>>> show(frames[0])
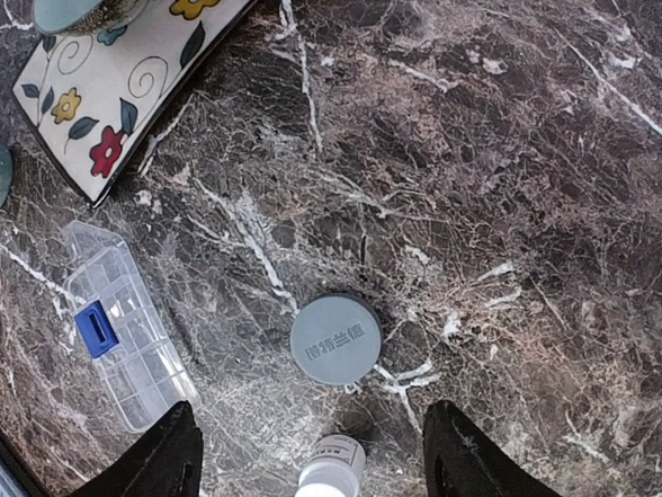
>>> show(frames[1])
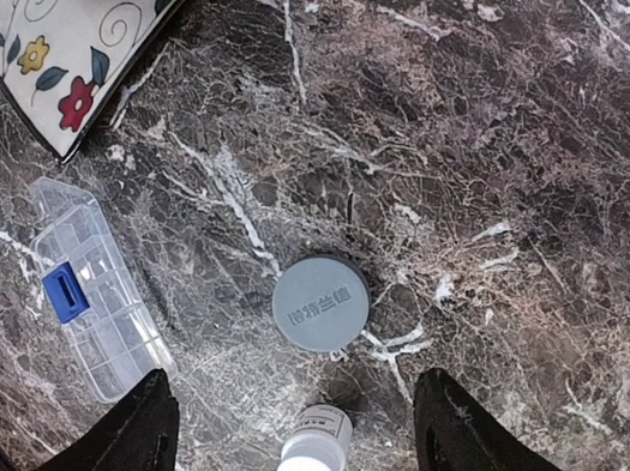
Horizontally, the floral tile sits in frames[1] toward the left.
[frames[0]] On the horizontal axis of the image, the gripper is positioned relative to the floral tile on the right.
